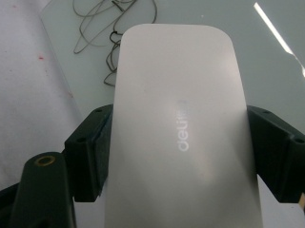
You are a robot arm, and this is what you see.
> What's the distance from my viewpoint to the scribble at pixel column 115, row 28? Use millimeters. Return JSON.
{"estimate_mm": 173}
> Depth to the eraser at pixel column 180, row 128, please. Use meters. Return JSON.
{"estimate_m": 0.087}
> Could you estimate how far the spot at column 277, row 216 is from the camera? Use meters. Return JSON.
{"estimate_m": 0.288}
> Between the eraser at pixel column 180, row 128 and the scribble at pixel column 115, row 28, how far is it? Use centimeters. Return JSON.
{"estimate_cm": 12.3}
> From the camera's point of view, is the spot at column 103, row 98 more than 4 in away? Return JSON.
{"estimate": true}
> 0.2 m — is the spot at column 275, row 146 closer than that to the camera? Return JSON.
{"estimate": true}
